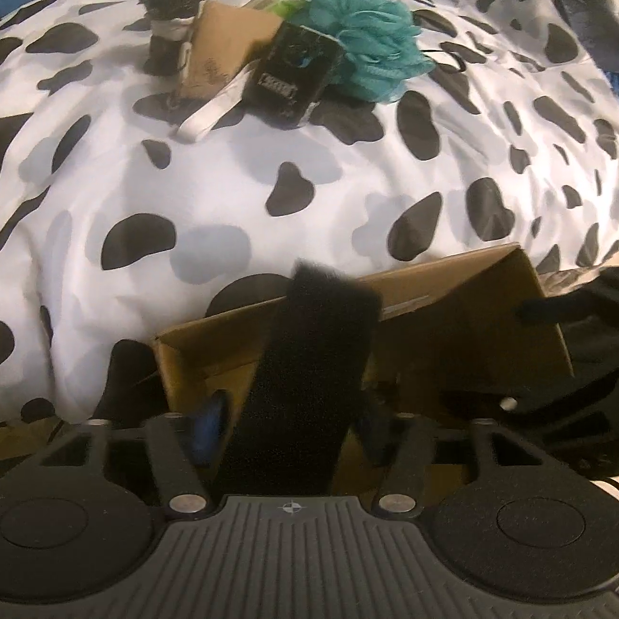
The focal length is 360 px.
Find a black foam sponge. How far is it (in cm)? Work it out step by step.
Pixel: (313, 372)
Edges: (253, 375), (356, 412)
Apparent size = sqrt((356 - 253)**2 + (412 - 375)**2) = 109 px
True size ~ 4.0 cm
Depth = focal length * true size / apparent size = 360 * 4.0 / 109 = 13.2 cm
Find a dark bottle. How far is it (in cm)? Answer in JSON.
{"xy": [165, 43], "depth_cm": 21.8}
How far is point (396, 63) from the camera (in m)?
0.218
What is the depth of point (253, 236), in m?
0.221
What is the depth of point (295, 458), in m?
0.115
